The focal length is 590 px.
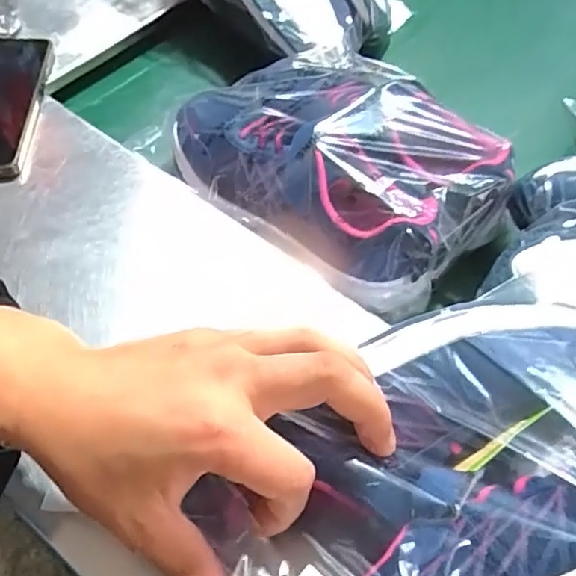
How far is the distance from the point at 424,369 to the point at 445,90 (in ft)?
1.486

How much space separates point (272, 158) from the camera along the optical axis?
0.443 meters

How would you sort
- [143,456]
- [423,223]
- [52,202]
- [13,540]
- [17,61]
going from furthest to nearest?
1. [13,540]
2. [17,61]
3. [52,202]
4. [423,223]
5. [143,456]

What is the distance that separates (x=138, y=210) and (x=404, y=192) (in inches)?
7.98

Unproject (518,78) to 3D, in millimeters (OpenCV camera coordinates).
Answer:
(254, -232, 658)

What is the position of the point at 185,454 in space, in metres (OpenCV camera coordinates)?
(-0.040, 0.065, 0.225)

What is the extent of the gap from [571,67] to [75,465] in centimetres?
65.6

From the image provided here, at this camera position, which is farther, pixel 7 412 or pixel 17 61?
pixel 17 61

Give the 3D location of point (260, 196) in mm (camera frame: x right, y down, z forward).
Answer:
(-21, -68, 440)

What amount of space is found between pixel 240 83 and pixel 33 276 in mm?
239

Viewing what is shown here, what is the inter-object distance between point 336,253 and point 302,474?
209mm

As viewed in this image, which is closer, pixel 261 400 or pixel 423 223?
pixel 261 400

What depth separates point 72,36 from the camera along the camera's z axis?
1.871ft

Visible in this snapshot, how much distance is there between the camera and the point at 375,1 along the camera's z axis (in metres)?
0.602

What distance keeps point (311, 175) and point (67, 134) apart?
8.82 inches

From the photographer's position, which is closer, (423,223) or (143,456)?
(143,456)

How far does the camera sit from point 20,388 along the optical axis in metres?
0.241

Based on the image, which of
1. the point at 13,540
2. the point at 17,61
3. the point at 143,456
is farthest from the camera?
the point at 13,540

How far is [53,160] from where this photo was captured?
0.484m

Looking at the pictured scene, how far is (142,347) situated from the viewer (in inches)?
10.61

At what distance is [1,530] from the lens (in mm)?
977

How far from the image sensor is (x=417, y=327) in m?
0.301

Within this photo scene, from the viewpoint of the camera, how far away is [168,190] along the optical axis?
1.542 feet
